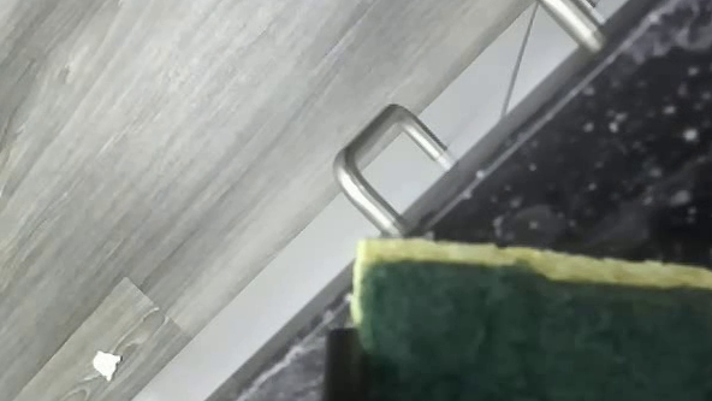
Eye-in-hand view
What's the depth of the spot at (122, 364) in this frame? 131.6 cm
Need depth of the spot at (577, 353) from the camera. 14.6 cm
What's the distance to the spot at (455, 330) from the camera position? 14.9 cm
